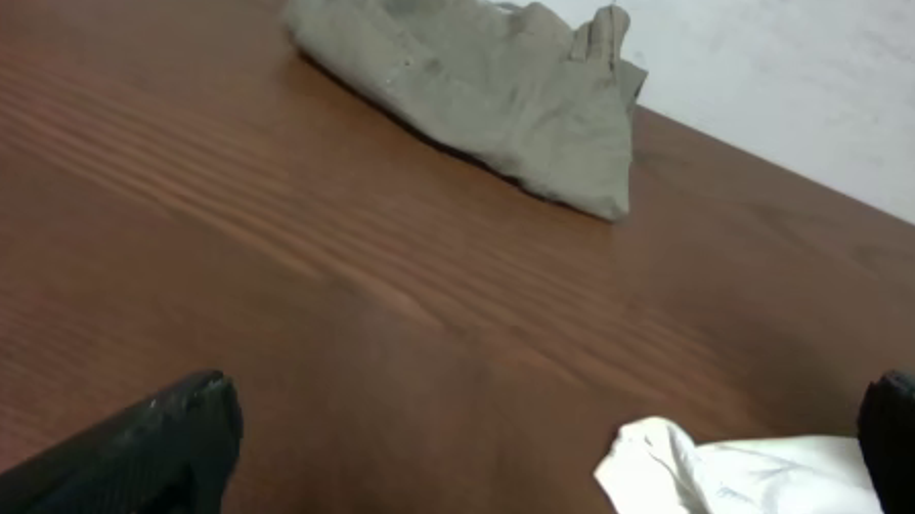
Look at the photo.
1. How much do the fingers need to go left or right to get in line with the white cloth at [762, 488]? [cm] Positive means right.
+9.8
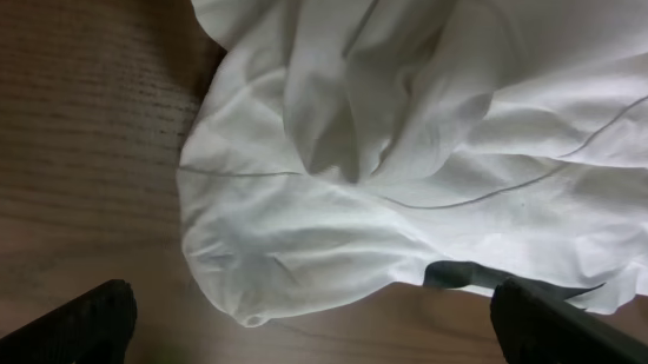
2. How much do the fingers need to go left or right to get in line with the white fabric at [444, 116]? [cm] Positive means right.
+2.8
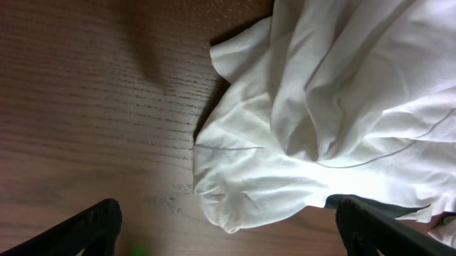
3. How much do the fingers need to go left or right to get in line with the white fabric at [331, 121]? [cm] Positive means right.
+4.7
